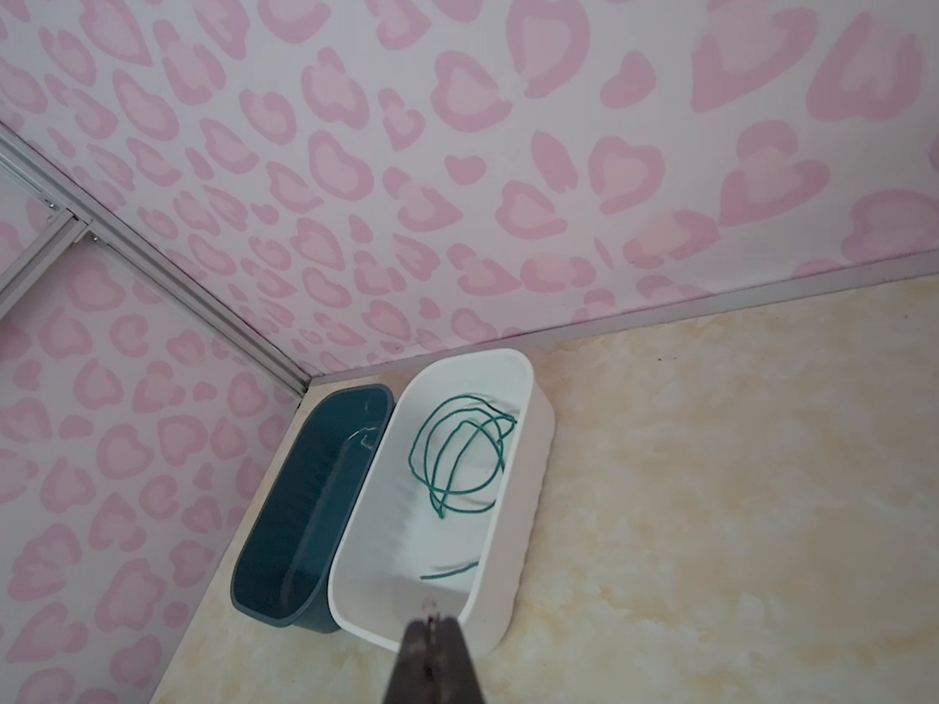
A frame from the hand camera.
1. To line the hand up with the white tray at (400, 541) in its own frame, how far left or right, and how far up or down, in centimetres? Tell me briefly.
Shift 2.3 centimetres left and 27.5 centimetres down.
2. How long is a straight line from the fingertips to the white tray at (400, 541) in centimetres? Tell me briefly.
My estimate: 40.7 centimetres.
